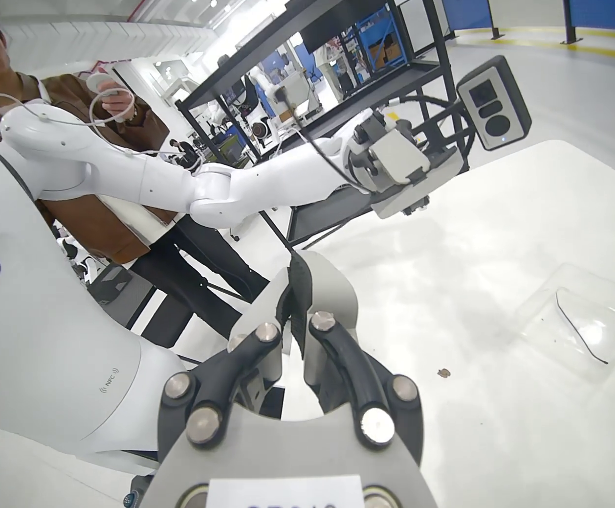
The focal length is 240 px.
1. depth from camera for point [465, 28]
Measure in centimetres.
290.5 cm
2. In this picture, how far from the camera is point [431, 309] (centimetres)?
35.5 cm
3. How far back from the lens is point [180, 173] (centimetres)?
42.4 cm
4. Point [432, 327] vs point [259, 50], which is nearer the lens?
point [432, 327]
5. Under 200 cm from the camera, point [345, 16]? Answer yes or no.
no
6. If you measured straight from point [193, 241] to point [180, 173] with a ruler, what would you get (centimetres)?
45.2 cm
